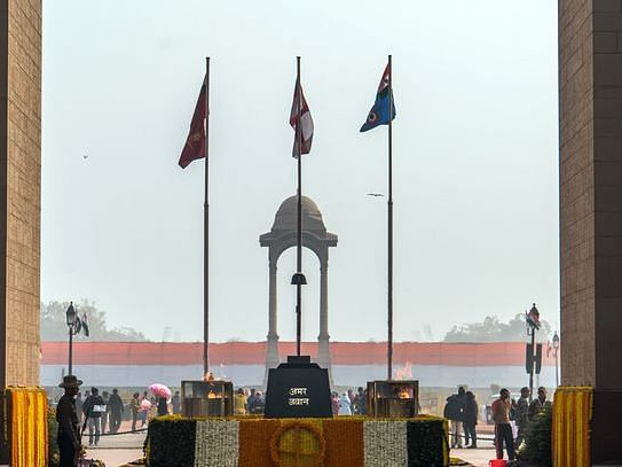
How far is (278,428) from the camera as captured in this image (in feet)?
60.3

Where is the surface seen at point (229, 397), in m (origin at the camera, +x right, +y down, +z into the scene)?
(-0.92, 1.86, 19.30)

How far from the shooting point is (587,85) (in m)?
26.6

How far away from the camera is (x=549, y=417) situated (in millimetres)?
26412

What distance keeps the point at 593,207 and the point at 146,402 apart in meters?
29.9

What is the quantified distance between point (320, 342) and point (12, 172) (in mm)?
50908

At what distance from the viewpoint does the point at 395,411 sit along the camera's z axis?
63.2 ft

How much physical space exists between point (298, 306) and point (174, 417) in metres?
11.7

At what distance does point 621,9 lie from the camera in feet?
85.7

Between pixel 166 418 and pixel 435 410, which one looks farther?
pixel 435 410

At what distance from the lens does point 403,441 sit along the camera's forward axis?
1848cm

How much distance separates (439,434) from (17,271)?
10.4 m

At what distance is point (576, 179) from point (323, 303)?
49287 millimetres

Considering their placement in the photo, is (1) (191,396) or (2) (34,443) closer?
(1) (191,396)

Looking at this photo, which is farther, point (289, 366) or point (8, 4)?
point (8, 4)

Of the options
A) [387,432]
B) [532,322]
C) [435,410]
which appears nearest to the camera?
[387,432]

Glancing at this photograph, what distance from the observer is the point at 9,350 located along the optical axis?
26.1 meters

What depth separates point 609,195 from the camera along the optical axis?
26.2 metres

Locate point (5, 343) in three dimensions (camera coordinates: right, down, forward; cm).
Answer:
(-465, 167, 2583)

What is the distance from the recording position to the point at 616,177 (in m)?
26.2

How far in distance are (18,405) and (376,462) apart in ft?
28.8

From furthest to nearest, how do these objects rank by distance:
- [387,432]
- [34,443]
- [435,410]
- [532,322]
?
1. [435,410]
2. [532,322]
3. [34,443]
4. [387,432]

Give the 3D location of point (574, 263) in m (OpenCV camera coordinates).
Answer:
(4.28, 0.48, 27.68)
